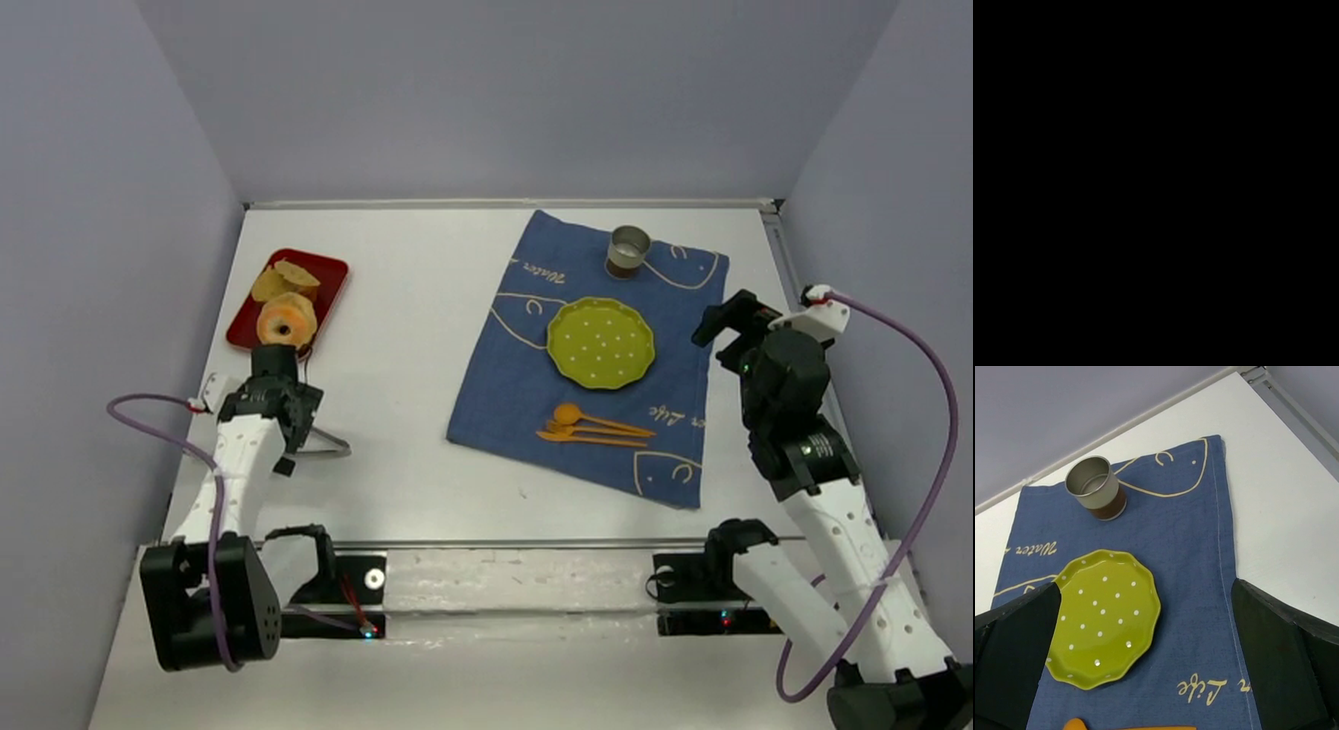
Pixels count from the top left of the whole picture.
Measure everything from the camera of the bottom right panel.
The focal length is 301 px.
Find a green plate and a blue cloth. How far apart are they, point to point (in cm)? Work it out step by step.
Green plate: at (1104, 620), depth: about 42.2 cm
Blue cloth: at (1199, 594), depth: about 39.1 cm
Difference in the image plane: about 13.5 cm
Depth difference = 42.2 - 39.1 = 3.1 cm
Straight-line distance = sqrt(difference in the image plane^2 + depth difference^2) = sqrt(13.5^2 + 3.1^2) = 13.9 cm
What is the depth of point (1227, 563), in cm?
39.7
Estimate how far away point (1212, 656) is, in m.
0.354
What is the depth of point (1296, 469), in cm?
42.9
